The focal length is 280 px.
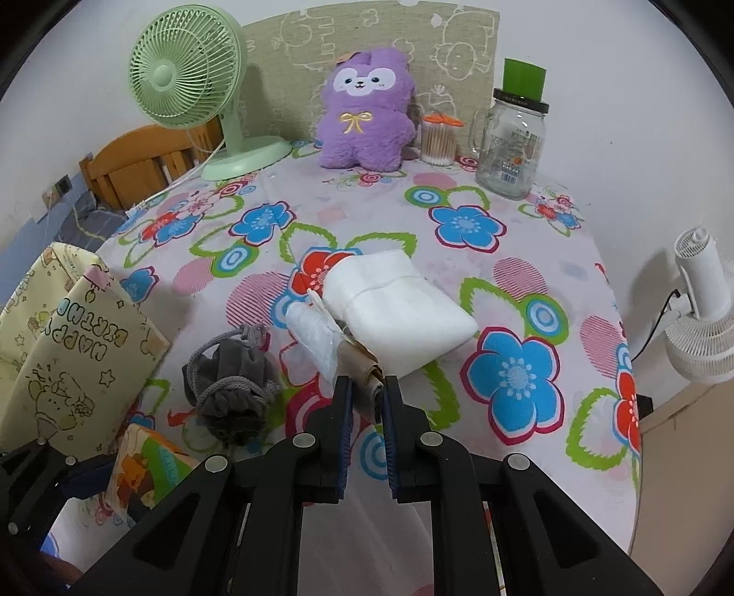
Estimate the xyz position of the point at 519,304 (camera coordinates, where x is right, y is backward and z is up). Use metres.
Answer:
(0.125, -0.204, 0.008)

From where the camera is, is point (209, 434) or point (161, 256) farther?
point (161, 256)

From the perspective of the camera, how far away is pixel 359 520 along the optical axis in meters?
0.12

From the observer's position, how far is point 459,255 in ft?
0.79

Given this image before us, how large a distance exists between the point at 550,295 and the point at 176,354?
1.035 ft

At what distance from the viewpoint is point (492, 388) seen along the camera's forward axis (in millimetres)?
163

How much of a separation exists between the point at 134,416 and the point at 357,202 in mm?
305

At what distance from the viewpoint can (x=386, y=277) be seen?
186mm

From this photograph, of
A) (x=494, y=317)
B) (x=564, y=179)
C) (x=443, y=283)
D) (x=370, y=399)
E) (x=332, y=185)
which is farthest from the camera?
(x=564, y=179)

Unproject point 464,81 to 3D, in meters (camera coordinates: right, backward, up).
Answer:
(0.157, -0.314, 0.369)

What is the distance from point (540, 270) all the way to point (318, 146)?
0.43 metres

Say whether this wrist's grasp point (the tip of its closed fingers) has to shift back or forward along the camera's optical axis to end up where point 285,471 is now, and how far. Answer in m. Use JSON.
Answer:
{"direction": "back", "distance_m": 0.065}

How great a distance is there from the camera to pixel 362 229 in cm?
26.8

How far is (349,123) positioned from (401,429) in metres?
0.38

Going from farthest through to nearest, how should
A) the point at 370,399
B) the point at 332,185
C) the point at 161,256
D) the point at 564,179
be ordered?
the point at 564,179 > the point at 332,185 > the point at 161,256 > the point at 370,399

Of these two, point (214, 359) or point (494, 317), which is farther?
point (494, 317)

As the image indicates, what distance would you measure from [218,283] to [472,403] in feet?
0.74

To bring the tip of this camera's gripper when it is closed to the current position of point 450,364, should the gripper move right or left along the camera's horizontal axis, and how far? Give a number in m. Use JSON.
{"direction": "right", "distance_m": 0.054}

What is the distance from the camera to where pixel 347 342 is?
5.24 inches

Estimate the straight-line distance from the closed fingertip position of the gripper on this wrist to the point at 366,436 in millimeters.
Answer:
38

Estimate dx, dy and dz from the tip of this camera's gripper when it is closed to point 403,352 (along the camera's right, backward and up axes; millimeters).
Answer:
(21, -30, 15)

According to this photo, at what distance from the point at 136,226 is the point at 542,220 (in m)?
0.58

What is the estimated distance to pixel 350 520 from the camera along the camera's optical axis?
4.68 inches

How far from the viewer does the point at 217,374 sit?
14.2cm

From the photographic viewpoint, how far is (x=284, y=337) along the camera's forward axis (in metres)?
0.19

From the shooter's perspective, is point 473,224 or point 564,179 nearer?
point 473,224

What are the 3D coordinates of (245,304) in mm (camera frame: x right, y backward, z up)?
(-96, -213, 8)
